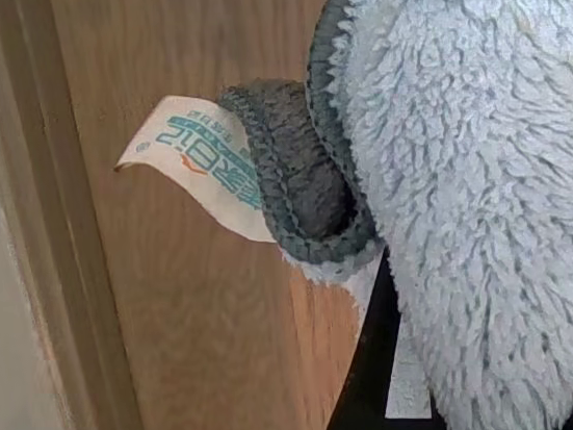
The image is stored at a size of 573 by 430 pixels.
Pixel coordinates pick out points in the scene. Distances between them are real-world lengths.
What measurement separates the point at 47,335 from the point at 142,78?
0.185 meters

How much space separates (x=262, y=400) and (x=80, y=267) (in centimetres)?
15.6

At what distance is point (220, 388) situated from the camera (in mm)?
514

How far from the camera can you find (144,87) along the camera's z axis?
44.6 centimetres

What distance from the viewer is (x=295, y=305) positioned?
1.559 ft

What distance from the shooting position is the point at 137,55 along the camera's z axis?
0.439m

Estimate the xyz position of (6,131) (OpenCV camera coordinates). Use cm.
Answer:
(-16.1, -4.9, 44.7)

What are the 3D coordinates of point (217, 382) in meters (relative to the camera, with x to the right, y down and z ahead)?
(-0.048, 0.123, 0.513)

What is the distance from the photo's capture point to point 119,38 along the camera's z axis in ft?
1.437

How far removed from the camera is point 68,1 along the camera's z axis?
0.437 meters

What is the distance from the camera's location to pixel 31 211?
464 millimetres

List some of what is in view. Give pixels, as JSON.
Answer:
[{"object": "cloth", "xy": [536, 100]}, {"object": "printed tag", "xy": [198, 157]}]

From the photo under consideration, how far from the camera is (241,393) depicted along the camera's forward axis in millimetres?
511

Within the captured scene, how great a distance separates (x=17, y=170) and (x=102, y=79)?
7.5 cm

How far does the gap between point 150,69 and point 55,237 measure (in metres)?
0.128
